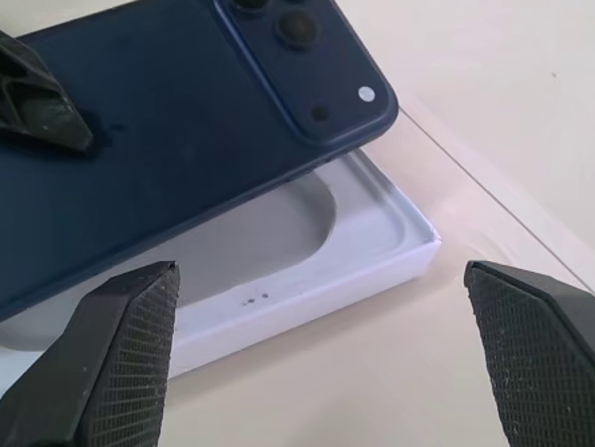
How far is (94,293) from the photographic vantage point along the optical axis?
0.260ft

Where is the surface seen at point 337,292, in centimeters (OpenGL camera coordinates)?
(1.4, -2.3, -18.0)

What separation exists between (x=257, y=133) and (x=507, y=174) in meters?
0.144

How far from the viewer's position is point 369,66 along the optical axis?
7.30 inches

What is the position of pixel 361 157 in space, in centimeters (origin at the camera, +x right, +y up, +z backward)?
(2.7, 2.8, -22.4)

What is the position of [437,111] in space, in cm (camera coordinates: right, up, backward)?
(7.4, 5.9, -28.5)

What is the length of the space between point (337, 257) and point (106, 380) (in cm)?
13.3

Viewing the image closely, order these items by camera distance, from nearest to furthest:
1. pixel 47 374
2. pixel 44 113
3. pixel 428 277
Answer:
pixel 47 374, pixel 44 113, pixel 428 277

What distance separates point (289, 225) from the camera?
0.209 m

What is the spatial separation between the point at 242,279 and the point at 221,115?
0.057 m

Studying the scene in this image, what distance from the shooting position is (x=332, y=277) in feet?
0.594

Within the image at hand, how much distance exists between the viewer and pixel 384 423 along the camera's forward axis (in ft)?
0.523

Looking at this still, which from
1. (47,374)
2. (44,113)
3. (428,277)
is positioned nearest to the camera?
(47,374)

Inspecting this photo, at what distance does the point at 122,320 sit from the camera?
0.072m

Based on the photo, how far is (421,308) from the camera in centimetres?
19.2

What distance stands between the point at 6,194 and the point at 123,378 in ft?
0.315

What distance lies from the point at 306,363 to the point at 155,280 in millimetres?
94

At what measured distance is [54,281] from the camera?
0.139 metres

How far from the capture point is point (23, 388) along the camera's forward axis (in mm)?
61

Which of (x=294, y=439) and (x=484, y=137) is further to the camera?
(x=484, y=137)

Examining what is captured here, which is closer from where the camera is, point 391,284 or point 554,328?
point 554,328

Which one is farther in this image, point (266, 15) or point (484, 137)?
point (484, 137)

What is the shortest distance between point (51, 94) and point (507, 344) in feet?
0.435
